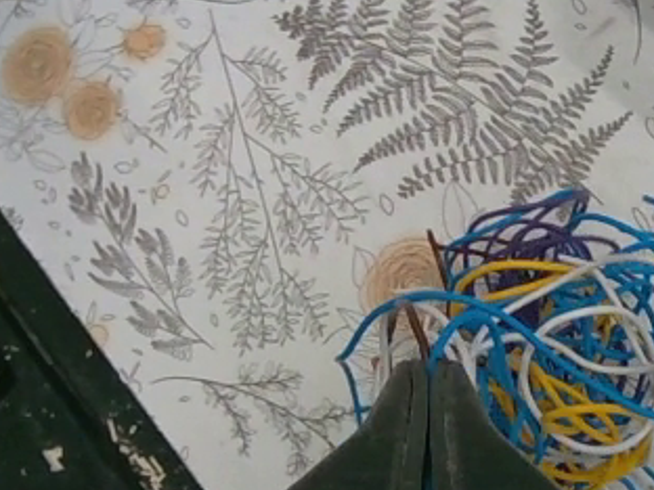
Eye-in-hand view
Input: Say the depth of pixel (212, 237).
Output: ~35 centimetres
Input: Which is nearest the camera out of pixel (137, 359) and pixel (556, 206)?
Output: pixel (556, 206)
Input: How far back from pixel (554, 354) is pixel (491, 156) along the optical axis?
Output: ~7 centimetres
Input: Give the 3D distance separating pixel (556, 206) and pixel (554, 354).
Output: ~8 centimetres
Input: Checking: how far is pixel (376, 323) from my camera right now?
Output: ~32 centimetres
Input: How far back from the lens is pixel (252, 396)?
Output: ~33 centimetres
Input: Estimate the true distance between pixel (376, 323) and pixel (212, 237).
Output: ~8 centimetres
